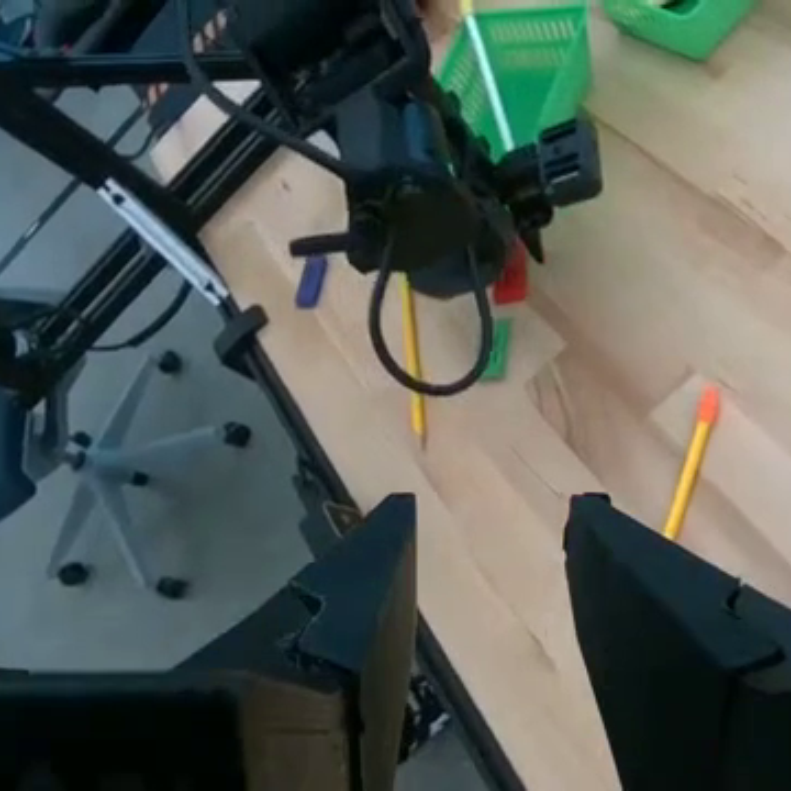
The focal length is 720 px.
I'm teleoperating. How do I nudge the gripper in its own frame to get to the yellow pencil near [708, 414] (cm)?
right: 15.6, then down: 10.3, then forward: 30.6
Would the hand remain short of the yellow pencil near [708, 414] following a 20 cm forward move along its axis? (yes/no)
yes
